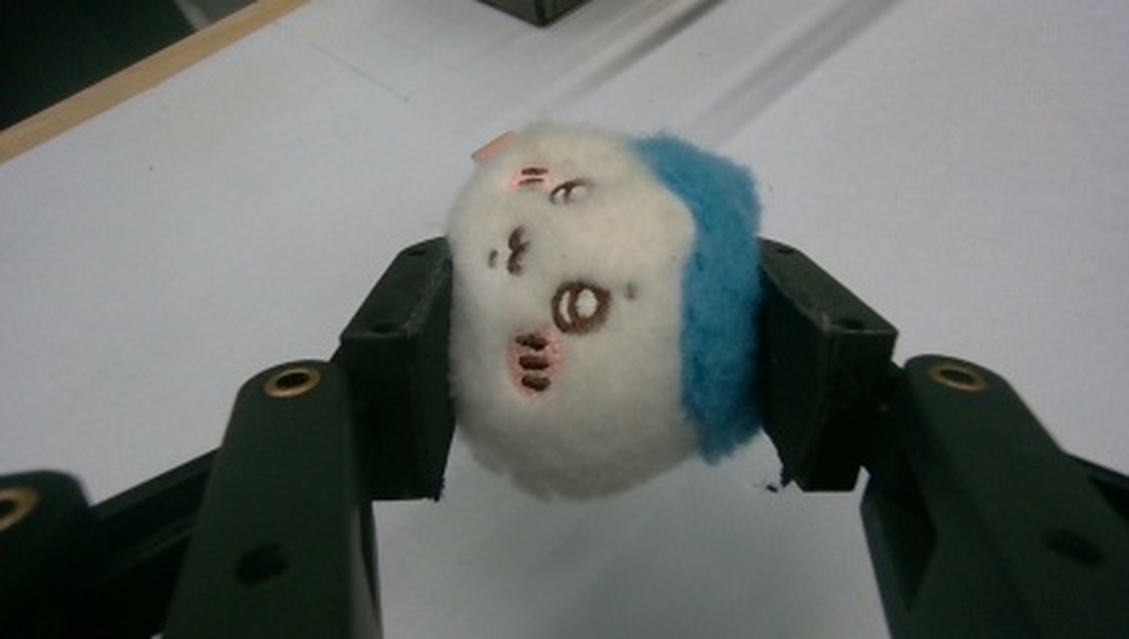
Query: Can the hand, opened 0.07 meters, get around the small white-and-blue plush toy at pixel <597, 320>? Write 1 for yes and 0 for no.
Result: 1
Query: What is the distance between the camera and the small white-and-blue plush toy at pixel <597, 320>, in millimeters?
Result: 92 millimeters
